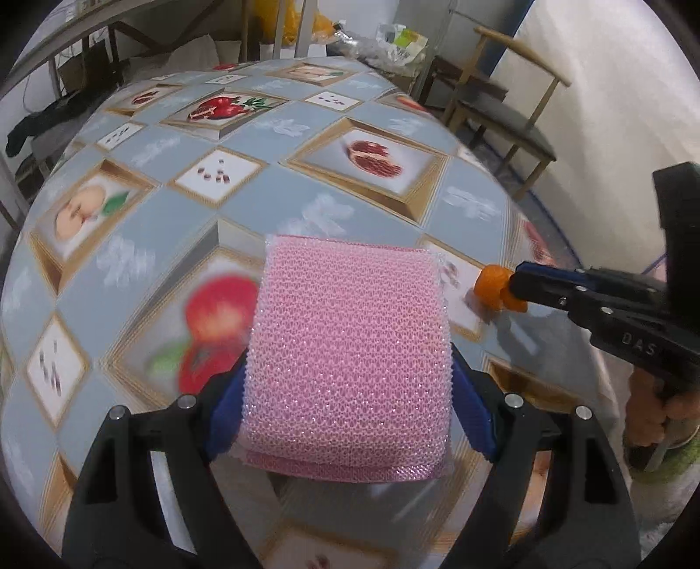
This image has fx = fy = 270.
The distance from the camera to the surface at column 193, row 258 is 15.2cm.
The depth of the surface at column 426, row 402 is 8.7cm.
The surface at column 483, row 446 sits 6.3cm from the camera.
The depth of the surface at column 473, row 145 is 130.8cm.
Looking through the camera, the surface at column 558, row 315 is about 18.6cm away.
